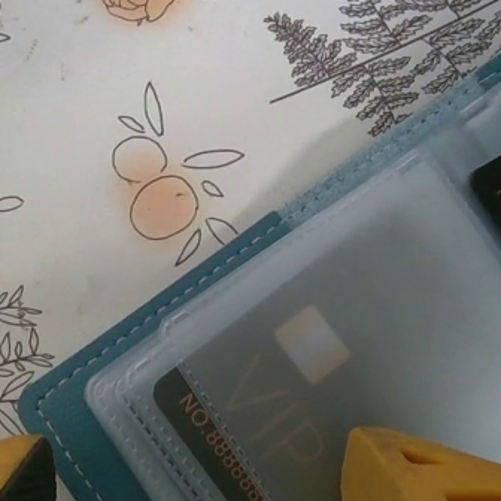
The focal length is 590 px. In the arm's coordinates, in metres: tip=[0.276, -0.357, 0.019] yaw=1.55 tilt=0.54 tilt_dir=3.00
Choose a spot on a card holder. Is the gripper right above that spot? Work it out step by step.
Card holder: at (376, 306)
Spot straight below the gripper: (197, 460)
Offset right in the picture ≈ 0.027 m
Offset up in the picture ≈ 0.025 m
Picture right, in the arm's axes = (cos(yaw), sin(yaw)) = (cos(1.55), sin(1.55)) = (0.021, 1.000)
Picture up, in the arm's axes = (-sin(yaw), cos(yaw)) = (-1.000, 0.021)
Move = offset right · picture right + offset up · picture up = 0.027 · (0.021, 1.000) + 0.025 · (-1.000, 0.021) = (-0.024, 0.028) m
New position = tip + move = (0.276, -0.357) + (-0.024, 0.028) = (0.252, -0.329) m
Distance to move = √((-0.024)² + 0.028²) = 0.037 m
Lined up (within 0.02 m)? 0.037 ≥ 0.02, so no
